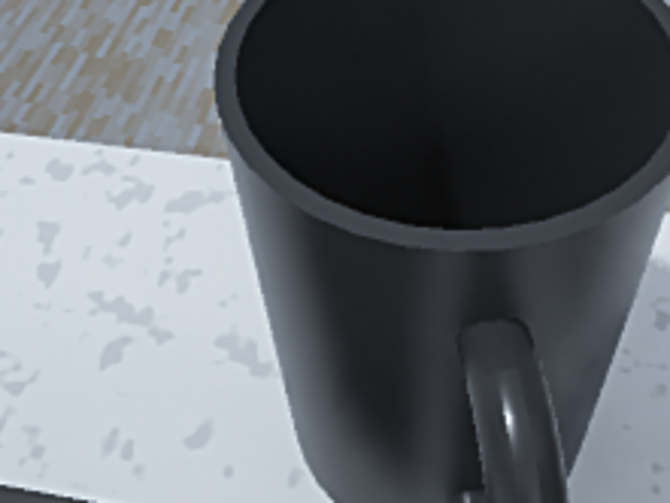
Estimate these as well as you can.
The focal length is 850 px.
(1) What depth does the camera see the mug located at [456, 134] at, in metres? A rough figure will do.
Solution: 0.18 metres.
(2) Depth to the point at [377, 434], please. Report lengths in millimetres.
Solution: 147 millimetres.
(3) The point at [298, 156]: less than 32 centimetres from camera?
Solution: Yes.
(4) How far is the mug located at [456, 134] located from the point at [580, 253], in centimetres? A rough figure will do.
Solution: 8 centimetres.
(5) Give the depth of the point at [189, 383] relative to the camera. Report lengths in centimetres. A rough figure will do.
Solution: 21 centimetres.
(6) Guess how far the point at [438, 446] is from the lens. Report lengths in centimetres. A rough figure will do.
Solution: 14 centimetres.
